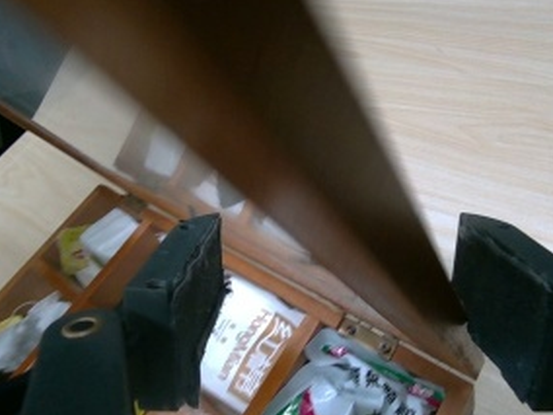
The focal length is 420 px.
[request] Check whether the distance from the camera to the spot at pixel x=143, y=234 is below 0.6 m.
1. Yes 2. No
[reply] 1. Yes
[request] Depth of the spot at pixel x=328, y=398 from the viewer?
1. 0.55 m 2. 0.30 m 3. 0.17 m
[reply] 3. 0.17 m
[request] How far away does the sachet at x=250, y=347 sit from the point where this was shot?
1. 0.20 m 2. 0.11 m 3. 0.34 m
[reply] 1. 0.20 m
